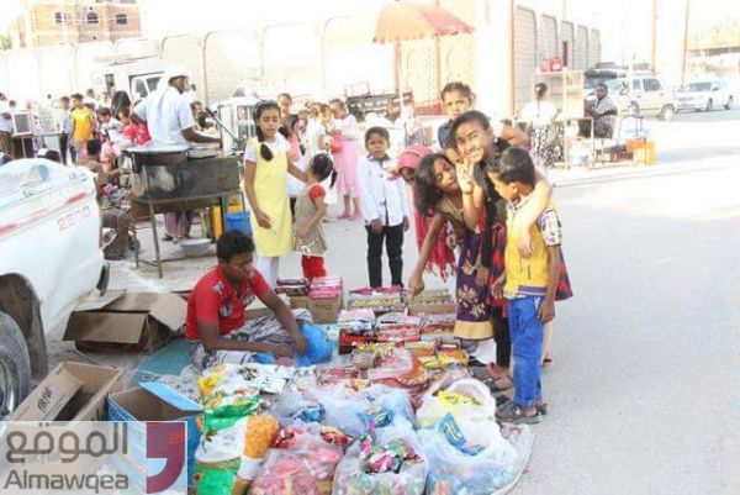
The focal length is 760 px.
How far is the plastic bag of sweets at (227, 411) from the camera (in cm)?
373.4
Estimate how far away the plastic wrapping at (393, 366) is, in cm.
480.9
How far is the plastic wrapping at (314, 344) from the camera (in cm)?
546.9
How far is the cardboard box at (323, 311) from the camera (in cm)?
637.9
